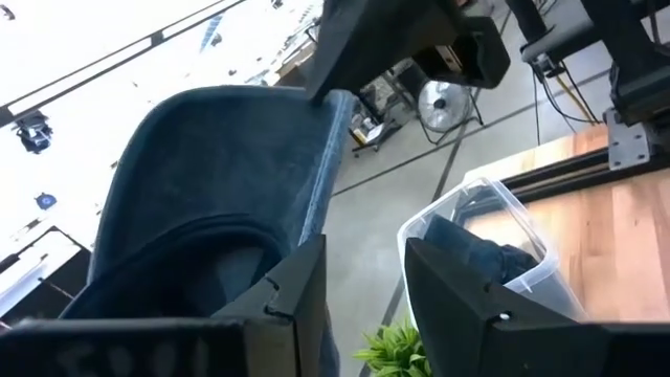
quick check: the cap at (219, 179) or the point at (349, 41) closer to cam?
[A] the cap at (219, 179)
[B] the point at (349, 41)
B
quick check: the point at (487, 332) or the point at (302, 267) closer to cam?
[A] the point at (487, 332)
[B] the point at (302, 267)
A
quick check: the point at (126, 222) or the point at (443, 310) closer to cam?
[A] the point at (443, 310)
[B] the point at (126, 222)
A
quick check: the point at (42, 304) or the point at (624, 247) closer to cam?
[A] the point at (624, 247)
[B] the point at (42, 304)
A
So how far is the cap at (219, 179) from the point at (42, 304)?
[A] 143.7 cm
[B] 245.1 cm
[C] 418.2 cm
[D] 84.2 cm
C
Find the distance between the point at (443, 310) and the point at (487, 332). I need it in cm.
1.7 cm
